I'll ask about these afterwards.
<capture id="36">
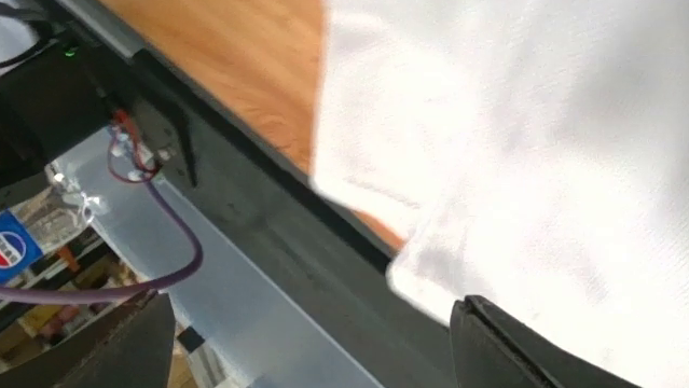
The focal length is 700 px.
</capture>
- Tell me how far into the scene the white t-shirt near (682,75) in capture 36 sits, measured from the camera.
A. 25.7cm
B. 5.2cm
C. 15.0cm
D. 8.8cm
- C.
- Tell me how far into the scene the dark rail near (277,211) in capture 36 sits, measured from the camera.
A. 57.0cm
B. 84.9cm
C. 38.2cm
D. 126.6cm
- C.
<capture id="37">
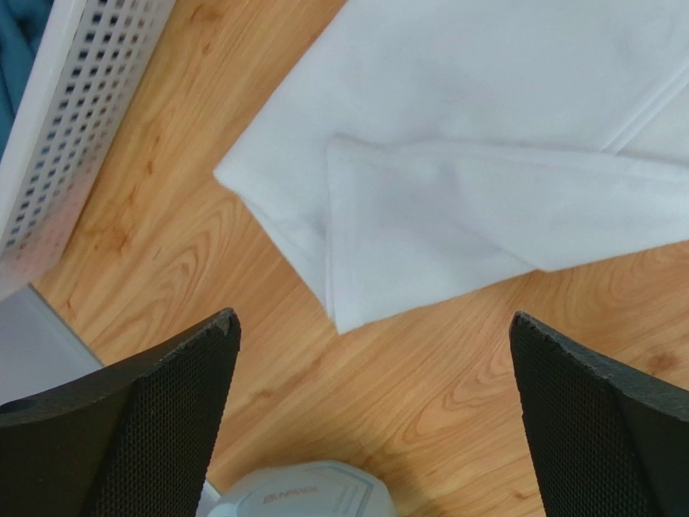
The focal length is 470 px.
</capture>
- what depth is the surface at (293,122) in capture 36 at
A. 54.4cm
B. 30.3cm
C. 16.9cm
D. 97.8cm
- B.
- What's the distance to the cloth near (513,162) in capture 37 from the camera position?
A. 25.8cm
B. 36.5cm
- A.
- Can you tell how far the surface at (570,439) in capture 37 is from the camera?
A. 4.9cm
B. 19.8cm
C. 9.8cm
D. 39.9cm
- C.
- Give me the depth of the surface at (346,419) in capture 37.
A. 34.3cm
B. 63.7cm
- A.
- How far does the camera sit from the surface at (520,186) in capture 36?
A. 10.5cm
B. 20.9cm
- B.
